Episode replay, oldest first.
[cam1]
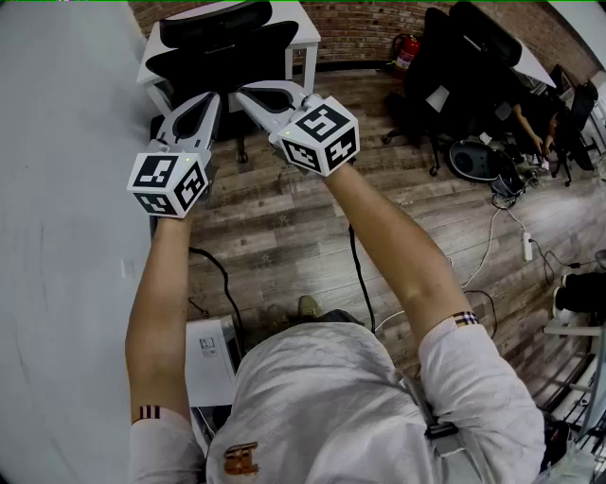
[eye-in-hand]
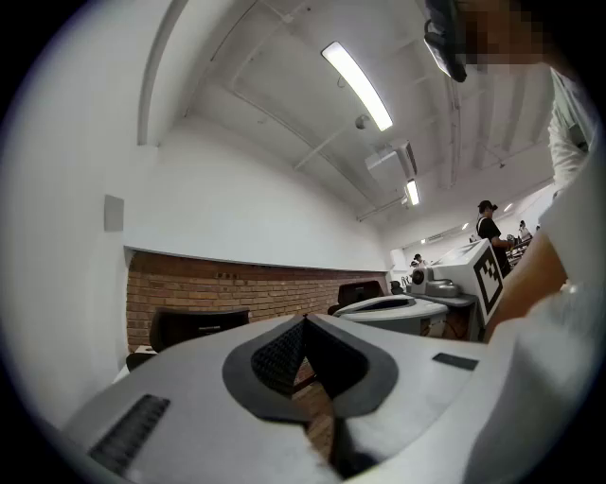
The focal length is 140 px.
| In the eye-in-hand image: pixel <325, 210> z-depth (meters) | 2.82 |
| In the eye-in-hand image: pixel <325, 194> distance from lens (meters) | 3.03 |
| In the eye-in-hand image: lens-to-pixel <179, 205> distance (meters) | 0.98 |
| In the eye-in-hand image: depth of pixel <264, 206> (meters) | 1.73 |
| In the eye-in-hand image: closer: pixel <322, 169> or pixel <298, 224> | pixel <298, 224> |
